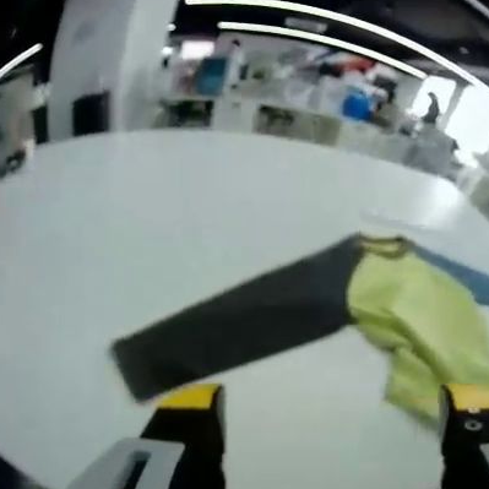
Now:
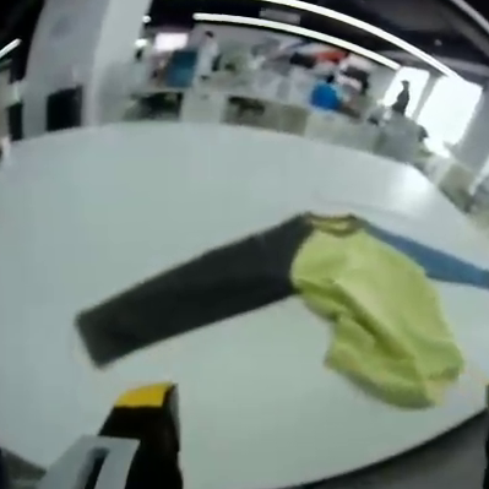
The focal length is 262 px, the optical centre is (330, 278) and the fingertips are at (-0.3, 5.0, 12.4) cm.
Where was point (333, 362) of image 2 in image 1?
[393, 398]
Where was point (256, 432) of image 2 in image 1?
[311, 471]
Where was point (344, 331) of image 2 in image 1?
[404, 364]
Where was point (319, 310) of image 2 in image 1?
[377, 342]
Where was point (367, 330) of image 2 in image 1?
[424, 361]
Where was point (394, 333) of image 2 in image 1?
[449, 364]
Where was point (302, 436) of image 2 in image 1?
[358, 474]
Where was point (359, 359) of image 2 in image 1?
[418, 393]
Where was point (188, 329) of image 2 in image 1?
[239, 362]
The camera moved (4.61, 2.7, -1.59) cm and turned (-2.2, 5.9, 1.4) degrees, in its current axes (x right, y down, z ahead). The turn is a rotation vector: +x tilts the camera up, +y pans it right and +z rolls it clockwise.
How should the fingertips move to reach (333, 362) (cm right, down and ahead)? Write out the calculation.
In image 1: (393, 398)
Lens distortion: too large to triangulate
Depth by eye ≈ 32.0 cm
Right of the camera ≈ 0.4 cm
Down from the camera ≈ 10.6 cm
From the fingertips = (right, down, depth) − fingertips = (0.4, 10.6, 32.0) − (-0.3, 5.0, 12.4) = (0.7, 5.6, 19.6) cm
Between the fingers? no
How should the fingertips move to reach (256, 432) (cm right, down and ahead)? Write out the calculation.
In image 1: (311, 471)
Lens distortion: too large to triangulate
Depth by eye ≈ 23.1 cm
Right of the camera ≈ -7.7 cm
Down from the camera ≈ 16.0 cm
From the fingertips = (right, down, depth) − fingertips = (-7.7, 16.0, 23.1) − (-0.3, 5.0, 12.4) = (-7.4, 11.0, 10.7) cm
Between the fingers? no
